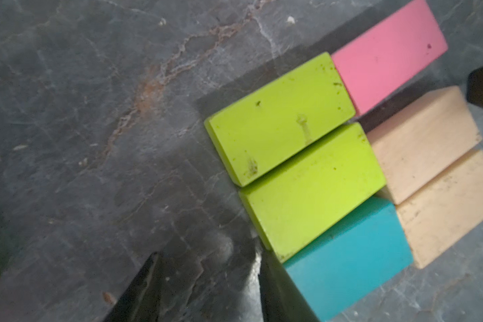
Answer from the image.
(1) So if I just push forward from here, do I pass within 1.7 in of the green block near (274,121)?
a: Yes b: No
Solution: b
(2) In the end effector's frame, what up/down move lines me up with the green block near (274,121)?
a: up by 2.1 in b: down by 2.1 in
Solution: a
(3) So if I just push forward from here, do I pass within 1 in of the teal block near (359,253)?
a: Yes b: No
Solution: b
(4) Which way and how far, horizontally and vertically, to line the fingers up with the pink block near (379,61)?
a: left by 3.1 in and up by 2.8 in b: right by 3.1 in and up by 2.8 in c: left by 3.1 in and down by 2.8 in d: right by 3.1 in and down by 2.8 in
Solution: b
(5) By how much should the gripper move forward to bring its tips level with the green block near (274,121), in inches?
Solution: 1.0 in
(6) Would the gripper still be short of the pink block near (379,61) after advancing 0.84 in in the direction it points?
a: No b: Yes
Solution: b
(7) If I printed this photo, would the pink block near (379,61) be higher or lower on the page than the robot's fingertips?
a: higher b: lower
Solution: a
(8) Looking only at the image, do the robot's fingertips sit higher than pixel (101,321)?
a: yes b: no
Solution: a
